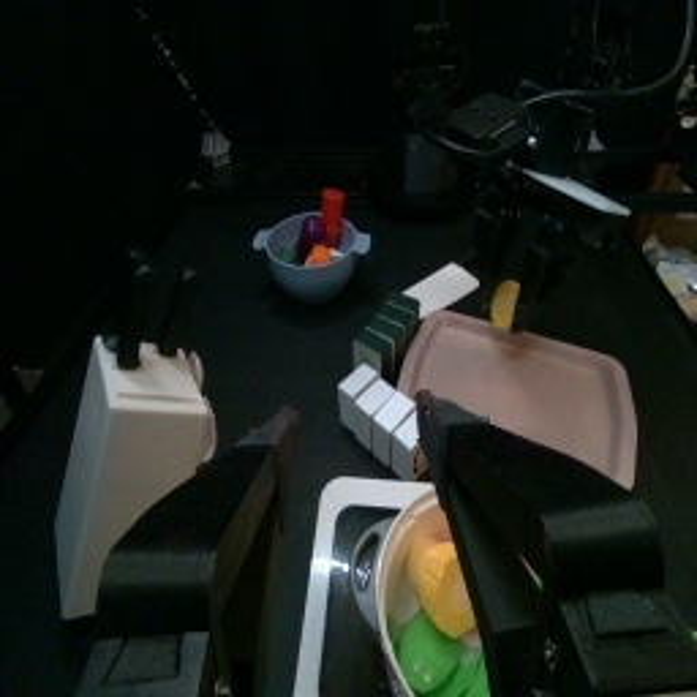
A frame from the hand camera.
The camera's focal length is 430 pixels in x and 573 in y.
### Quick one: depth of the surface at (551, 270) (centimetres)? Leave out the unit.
40.7

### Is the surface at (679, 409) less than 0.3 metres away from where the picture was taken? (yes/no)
No.

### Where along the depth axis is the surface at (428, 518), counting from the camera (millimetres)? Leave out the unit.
276

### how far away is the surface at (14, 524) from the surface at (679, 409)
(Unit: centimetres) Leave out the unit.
64.3

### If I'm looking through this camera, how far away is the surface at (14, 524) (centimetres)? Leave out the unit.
37.6

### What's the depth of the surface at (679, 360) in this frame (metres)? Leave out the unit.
0.480

